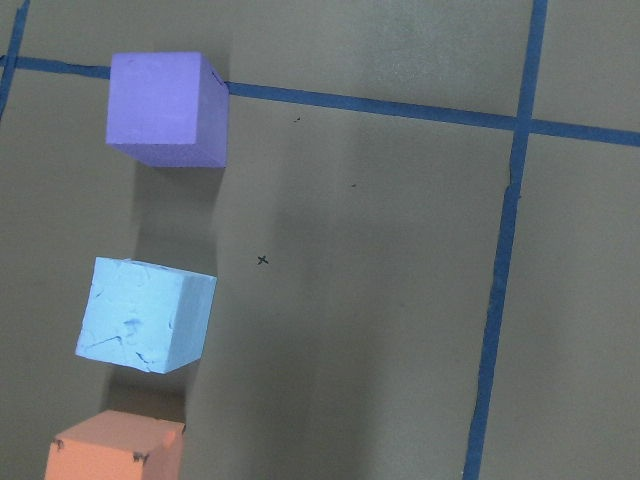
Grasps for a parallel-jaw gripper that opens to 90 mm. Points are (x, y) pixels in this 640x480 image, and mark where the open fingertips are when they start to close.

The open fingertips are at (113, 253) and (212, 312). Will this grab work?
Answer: Yes

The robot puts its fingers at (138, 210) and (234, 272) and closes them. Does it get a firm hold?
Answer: No

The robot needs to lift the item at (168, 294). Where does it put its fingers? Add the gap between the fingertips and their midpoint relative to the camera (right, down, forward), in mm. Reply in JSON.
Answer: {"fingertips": [[153, 374], [157, 250]], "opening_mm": 83, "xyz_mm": [-112, 49, 311]}

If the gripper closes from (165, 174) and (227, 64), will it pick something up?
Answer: Yes

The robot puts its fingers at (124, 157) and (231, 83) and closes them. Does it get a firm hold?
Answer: Yes

